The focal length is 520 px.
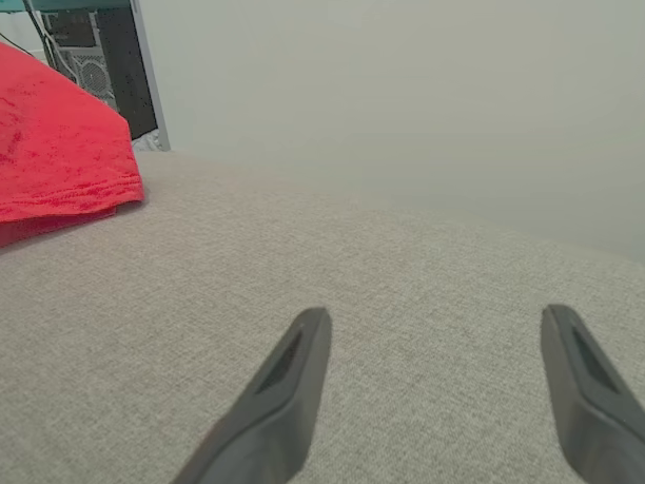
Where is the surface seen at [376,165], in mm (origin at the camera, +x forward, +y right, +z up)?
(717, 75, 105)

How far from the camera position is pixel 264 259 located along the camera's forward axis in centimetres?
28.3

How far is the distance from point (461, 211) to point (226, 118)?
0.434 metres

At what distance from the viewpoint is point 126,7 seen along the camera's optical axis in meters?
1.650

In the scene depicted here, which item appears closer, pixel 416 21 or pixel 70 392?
pixel 70 392

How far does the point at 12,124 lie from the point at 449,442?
32.9 cm

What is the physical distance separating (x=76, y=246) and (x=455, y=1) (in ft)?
1.486

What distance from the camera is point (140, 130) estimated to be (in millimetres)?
1674

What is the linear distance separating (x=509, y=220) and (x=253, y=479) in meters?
0.590

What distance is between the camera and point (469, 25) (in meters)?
0.560

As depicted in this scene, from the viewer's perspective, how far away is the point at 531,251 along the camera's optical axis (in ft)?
0.923

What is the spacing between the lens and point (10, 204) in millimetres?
321

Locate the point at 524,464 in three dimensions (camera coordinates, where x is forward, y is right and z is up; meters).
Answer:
(0.140, 0.058, -0.065)

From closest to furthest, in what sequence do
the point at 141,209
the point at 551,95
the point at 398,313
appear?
the point at 398,313 → the point at 141,209 → the point at 551,95

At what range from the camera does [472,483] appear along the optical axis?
137 millimetres

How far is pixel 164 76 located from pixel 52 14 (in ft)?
2.452

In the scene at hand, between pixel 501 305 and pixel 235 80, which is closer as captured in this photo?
pixel 501 305

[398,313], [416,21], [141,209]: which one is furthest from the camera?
[416,21]

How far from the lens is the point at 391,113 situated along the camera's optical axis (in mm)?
671

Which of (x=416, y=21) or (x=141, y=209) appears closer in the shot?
(x=141, y=209)

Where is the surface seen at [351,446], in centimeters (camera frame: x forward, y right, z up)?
(15.6, 0.8, -6.2)

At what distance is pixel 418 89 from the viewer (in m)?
0.630

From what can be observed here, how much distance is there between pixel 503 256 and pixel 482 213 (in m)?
0.372
